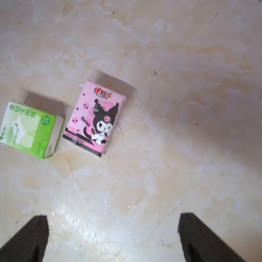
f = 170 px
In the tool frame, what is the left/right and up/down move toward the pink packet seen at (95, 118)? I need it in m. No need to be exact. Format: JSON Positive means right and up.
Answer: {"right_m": -0.02, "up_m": 0.01}
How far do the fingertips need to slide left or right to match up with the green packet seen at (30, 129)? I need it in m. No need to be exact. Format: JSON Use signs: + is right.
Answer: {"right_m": -0.10}
